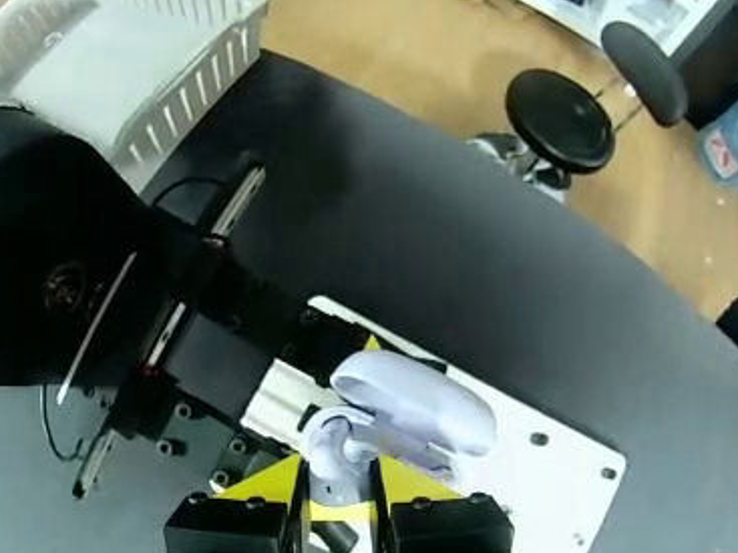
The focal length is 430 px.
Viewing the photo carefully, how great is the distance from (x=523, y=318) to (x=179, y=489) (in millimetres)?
294

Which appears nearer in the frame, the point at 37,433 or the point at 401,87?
the point at 37,433

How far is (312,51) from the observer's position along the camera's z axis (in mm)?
1350

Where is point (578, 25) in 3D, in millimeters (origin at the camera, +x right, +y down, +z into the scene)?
(877, -1069, 1403)

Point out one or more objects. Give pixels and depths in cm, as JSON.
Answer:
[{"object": "lid", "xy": [415, 407], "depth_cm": 10.7}, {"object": "earbud", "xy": [332, 437], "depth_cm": 11.1}]

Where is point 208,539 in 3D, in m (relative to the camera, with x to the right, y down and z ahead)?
(-0.031, 0.050, 0.066)

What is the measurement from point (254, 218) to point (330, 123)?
0.364 feet

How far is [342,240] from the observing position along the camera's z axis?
0.33 m

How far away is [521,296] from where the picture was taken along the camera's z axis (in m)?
0.33

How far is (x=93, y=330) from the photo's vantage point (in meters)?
0.11

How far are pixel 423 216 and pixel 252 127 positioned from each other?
0.17m

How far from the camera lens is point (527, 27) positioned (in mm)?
1542

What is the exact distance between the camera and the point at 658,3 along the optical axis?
1.22 meters

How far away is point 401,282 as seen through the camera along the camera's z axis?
32.2 centimetres

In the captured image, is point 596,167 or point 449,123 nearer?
point 596,167

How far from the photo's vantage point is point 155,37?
370 mm

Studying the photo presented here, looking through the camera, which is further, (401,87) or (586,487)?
(401,87)

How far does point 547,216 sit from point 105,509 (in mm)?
442
